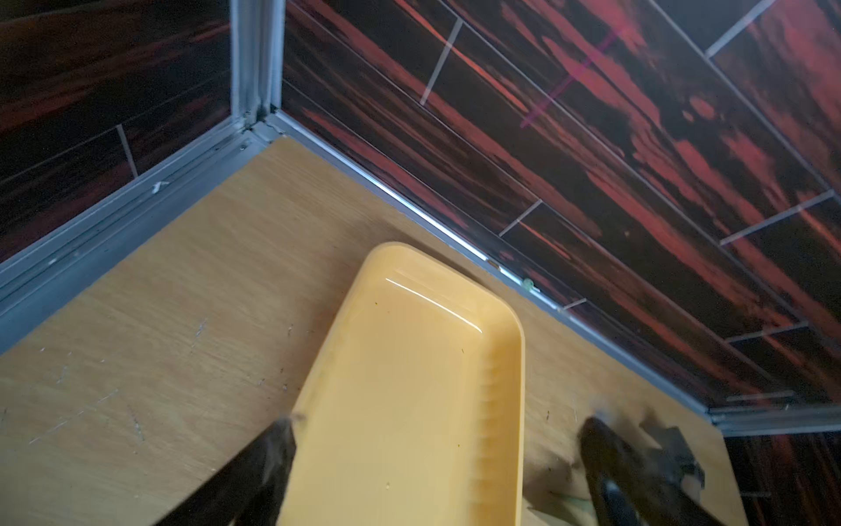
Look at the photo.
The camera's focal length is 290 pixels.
Prompt: Would the gripper still be short of the storage box at 518,351 after advancing 59 cm in the direction it points? Reply YES or NO.
Response: NO

Prompt: By how much, and which way, is the storage box at 518,351 off to the side of the gripper?
Response: 12.4 cm right.

